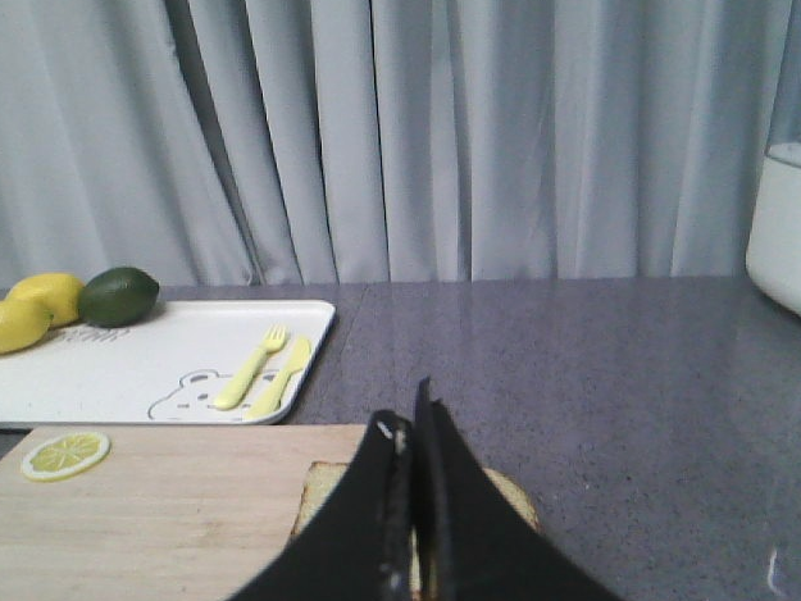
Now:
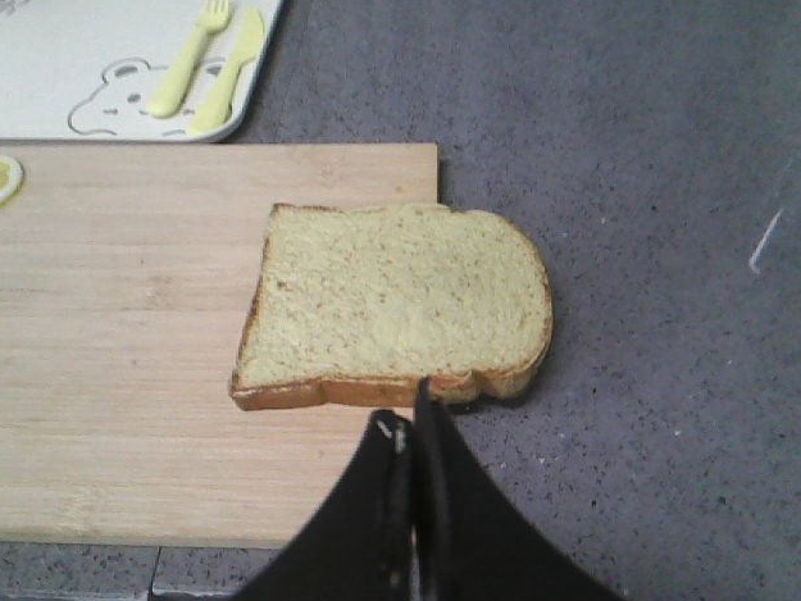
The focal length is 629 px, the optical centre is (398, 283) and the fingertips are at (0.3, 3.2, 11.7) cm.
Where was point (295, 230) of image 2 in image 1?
[329, 480]
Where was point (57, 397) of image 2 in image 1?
out of view
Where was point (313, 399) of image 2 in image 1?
out of view
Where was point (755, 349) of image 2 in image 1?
[728, 590]
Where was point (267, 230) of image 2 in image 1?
[306, 480]
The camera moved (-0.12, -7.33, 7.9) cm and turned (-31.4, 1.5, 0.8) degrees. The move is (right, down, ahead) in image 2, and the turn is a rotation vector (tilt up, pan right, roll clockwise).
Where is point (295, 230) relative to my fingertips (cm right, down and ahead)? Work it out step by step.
Same point in image 1: (329, 480)
Lens distortion: small
With the camera's turn undone = (329, 480) rotated by (31.4, -1.5, -0.8) degrees = (313, 127)
Disparity in y = 127 - 230 = -103 px
Pixels from centre = 127 - 283 = -156 px
Depth = (focal length * move down - pixels from centre * move ahead) / disparity = (629 * (-7.33) - (-156) * 7.9) / (-103) = (-4610.57 - (-1232.4)) / (-103) = -3378.17 / (-103) = 32.8 cm
Right of the camera = (x - centre x) * depth / focal length = (295 - 398) * 32.8 / 629 = -5.4 cm
Down from the camera = (y - centre y) * depth / focal length = (230 - 283) * 32.8 / 629 = -2.8 cm
From the fingertips = (right, down, depth) - fingertips = (-5.4, -2.8, 32.8) - (0.3, 3.2, 11.7) = (-5.7, -6.0, 21.1) cm
Between the fingers? no
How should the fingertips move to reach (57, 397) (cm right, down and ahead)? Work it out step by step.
Same point in image 1: out of view, so can't triangulate
Depth by eye ≈ 29.2 cm
Right of the camera ≈ -15.7 cm
Down from the camera ≈ 5.2 cm
From the fingertips = (right, down, depth) - fingertips = (-15.7, 5.2, 29.2) - (0.3, 3.2, 11.7) = (-16.0, 2.0, 17.5) cm
Between the fingers? no
